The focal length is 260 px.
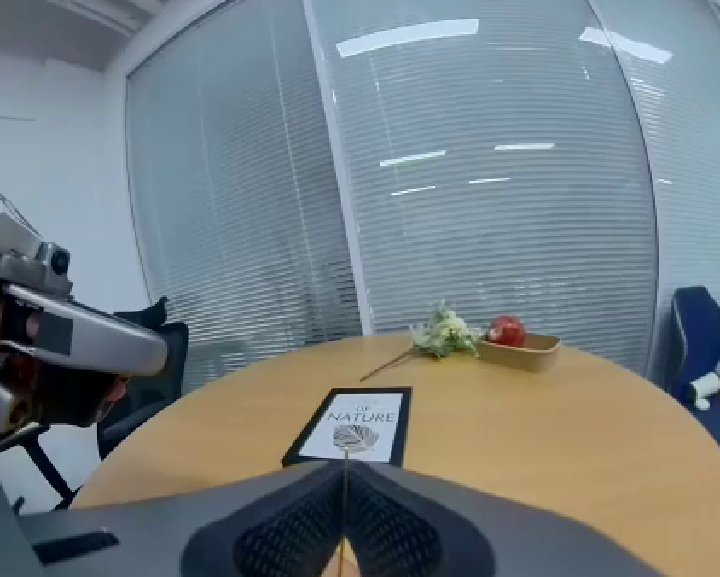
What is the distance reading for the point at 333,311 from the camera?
92.4cm

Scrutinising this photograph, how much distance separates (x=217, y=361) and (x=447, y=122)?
1.316 m

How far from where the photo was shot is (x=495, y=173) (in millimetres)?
747

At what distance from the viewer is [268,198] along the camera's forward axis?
0.922m

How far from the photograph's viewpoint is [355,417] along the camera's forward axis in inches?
14.29

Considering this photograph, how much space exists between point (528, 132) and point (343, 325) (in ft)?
2.930

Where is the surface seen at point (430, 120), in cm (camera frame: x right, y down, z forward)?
(22.6, -54.0, 76.9)

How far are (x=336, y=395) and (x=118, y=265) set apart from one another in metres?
1.340

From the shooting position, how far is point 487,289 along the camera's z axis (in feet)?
2.598

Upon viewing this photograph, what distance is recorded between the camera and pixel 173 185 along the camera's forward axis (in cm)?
100.1

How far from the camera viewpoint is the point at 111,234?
99.8 centimetres

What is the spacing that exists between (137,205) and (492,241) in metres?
1.586

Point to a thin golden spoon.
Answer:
(343, 526)

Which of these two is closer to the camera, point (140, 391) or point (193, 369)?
point (140, 391)

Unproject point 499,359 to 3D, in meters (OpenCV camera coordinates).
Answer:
(0.290, 0.138, 0.488)

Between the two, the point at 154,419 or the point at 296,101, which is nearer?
the point at 154,419

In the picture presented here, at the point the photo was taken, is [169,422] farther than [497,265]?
No

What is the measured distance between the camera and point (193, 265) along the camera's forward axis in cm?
102.7
